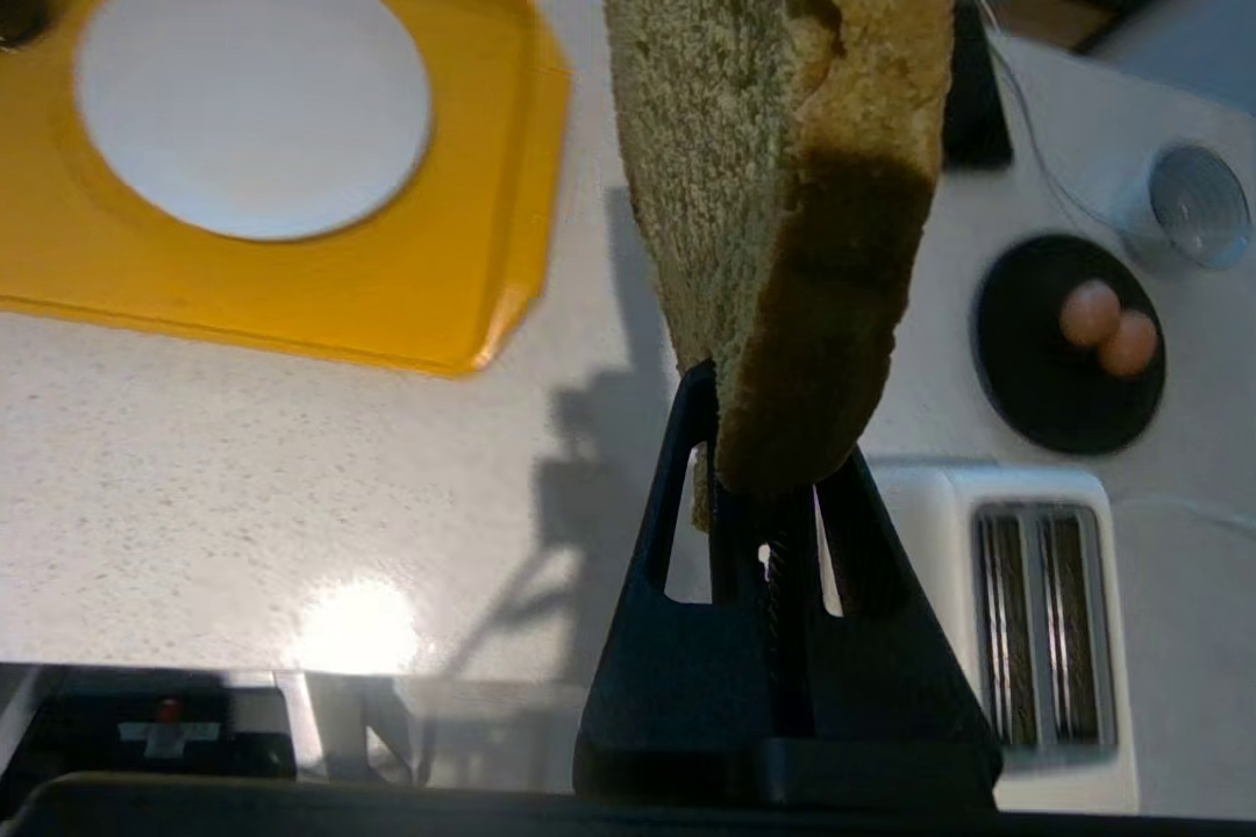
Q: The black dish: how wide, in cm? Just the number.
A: 15.2
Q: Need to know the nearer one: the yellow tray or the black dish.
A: yellow tray
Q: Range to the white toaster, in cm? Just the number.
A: 42.3
